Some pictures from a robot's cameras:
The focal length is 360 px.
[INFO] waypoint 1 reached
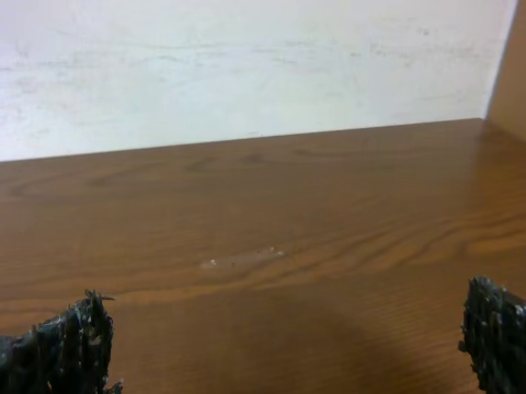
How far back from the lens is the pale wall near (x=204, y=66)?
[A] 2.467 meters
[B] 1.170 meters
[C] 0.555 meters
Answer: C
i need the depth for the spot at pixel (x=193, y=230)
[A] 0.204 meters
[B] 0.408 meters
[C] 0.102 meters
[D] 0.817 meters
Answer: B
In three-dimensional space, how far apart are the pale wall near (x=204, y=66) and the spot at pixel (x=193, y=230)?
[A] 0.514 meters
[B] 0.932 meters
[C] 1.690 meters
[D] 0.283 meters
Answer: D
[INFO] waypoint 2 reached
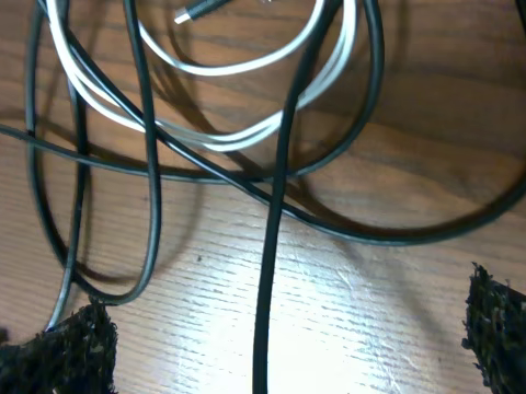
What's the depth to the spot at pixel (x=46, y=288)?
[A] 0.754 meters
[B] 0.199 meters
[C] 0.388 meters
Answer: B
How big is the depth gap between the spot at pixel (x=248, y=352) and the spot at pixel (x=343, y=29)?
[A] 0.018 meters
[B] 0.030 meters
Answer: B
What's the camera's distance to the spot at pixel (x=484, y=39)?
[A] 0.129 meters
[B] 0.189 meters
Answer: A
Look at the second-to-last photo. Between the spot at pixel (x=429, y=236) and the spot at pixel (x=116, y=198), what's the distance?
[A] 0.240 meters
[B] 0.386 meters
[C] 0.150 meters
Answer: B
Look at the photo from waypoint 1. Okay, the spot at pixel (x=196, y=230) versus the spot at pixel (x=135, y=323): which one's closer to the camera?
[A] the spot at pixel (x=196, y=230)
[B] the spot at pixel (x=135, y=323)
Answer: B
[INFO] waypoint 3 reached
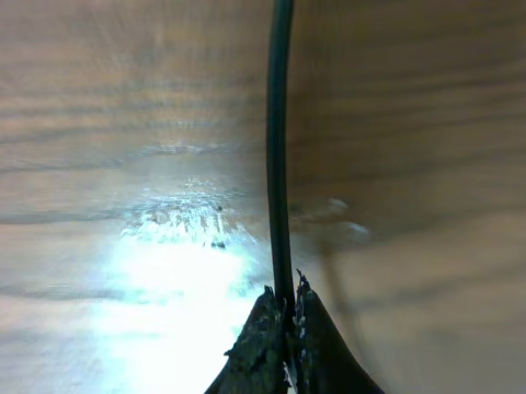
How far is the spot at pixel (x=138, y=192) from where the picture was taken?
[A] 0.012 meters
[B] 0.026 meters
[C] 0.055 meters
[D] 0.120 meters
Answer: D
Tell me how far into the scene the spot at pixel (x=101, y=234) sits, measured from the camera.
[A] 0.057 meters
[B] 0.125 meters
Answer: B
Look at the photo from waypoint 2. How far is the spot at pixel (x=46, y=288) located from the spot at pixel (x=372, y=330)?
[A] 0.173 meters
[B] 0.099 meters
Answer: A
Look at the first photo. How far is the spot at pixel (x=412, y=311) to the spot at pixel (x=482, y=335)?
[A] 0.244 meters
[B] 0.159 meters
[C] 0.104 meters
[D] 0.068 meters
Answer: A
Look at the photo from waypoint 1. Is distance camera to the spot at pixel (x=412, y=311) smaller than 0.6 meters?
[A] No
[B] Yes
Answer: B
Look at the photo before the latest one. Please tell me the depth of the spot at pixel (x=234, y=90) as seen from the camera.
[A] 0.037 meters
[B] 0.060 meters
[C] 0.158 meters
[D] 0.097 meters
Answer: C
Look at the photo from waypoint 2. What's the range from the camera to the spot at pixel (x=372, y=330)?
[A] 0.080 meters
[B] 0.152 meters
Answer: B
